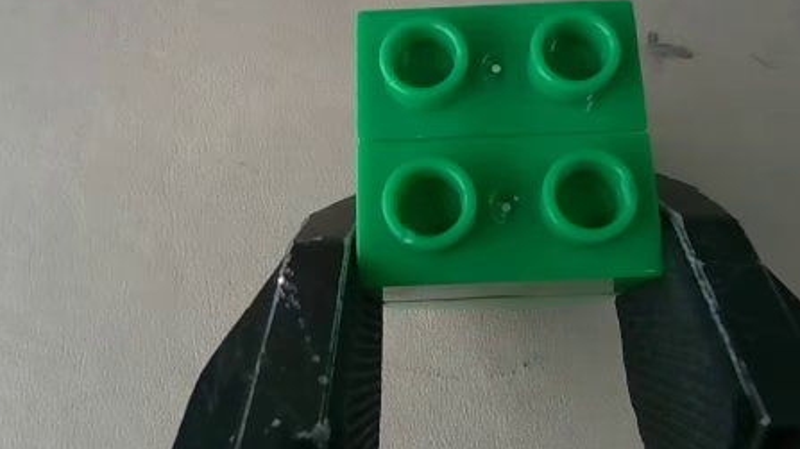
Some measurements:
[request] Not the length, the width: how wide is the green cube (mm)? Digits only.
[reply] 33
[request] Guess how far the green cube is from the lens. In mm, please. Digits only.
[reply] 81
